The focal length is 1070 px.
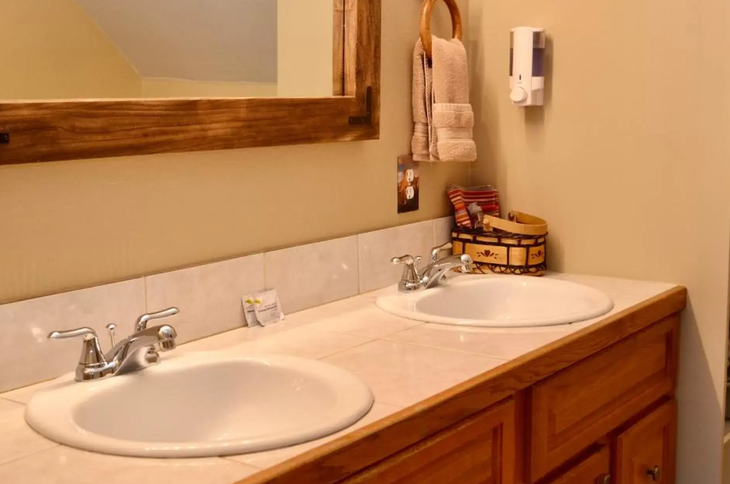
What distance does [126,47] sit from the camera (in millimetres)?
1715

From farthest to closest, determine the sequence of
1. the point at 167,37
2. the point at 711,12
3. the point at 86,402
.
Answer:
the point at 711,12, the point at 167,37, the point at 86,402

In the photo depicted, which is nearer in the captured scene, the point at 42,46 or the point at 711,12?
the point at 42,46

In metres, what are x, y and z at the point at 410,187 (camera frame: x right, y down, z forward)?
(0.10, -0.12, 2.39)

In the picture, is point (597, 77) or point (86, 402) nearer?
point (86, 402)

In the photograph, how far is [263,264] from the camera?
199cm

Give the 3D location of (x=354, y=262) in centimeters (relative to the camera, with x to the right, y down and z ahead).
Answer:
(-2, 4, 222)

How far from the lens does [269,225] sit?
6.62ft

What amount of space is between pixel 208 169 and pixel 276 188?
0.19 meters

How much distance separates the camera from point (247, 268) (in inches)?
76.6

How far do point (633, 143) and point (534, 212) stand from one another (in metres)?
0.29

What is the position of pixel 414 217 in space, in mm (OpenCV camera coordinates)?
(112, -56, 2433)

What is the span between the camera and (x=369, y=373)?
65.6 inches

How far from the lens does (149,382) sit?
62.7 inches

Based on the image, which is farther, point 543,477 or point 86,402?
point 543,477

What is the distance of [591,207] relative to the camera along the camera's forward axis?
8.12 feet

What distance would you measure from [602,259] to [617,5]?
1.88 feet

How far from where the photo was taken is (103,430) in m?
1.51

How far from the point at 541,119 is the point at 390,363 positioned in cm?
99

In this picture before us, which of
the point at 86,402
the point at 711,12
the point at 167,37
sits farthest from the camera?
the point at 711,12

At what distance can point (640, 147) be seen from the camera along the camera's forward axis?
239 centimetres

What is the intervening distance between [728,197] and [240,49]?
3.60 feet

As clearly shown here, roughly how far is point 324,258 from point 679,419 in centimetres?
91
